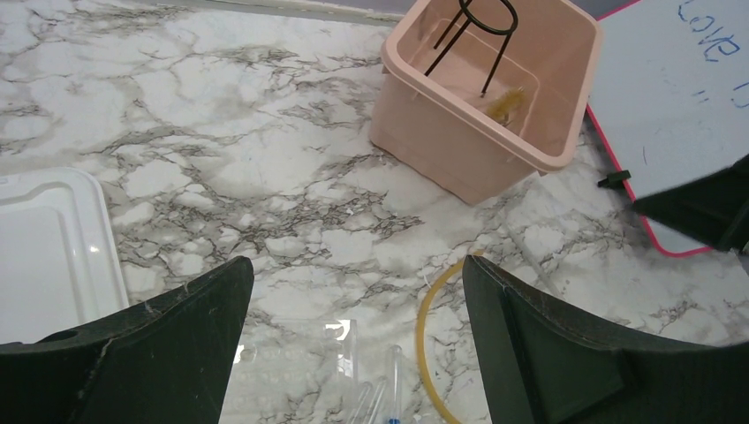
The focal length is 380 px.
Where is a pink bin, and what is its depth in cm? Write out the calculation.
Location: (474, 155)
Edge pixels: (384, 82), (584, 111)
Span in pixels = √((584 - 384)² + (111 - 82)²) = 202 px
True span ≈ 21.7 cm
Depth = focal length × true span / span in pixels = 380 × 21.7 / 202 = 40.8 cm
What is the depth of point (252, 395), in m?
0.333
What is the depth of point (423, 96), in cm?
36.7
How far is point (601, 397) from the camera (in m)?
0.062
